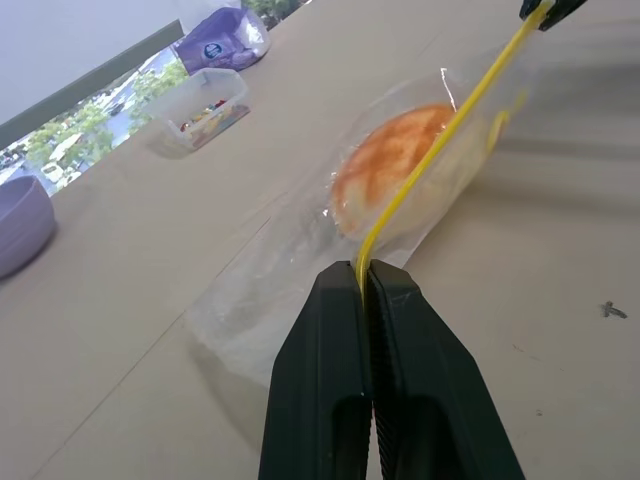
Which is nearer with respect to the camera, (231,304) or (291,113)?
(231,304)

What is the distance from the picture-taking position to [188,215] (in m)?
0.347

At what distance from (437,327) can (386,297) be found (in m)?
0.011

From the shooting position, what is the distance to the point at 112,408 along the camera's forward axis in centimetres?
22.5

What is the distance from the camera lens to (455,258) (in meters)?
0.201

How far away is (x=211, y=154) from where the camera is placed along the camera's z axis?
0.426 m

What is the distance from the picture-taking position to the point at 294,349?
69 mm

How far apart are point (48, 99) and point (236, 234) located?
0.607 metres

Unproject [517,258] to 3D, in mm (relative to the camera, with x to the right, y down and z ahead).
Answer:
(94, 9, 186)

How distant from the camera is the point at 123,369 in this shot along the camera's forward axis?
0.243m

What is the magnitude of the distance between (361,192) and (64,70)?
0.709 meters

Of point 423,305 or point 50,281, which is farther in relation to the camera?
point 50,281

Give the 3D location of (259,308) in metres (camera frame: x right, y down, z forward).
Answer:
(-0.036, 0.040, 0.234)

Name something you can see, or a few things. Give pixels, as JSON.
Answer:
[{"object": "yellow strip", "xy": [421, 167]}]

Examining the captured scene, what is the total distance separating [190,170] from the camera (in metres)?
0.419

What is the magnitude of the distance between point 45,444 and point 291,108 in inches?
14.29

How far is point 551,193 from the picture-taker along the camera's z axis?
20.3 centimetres

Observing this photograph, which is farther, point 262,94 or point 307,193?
point 262,94
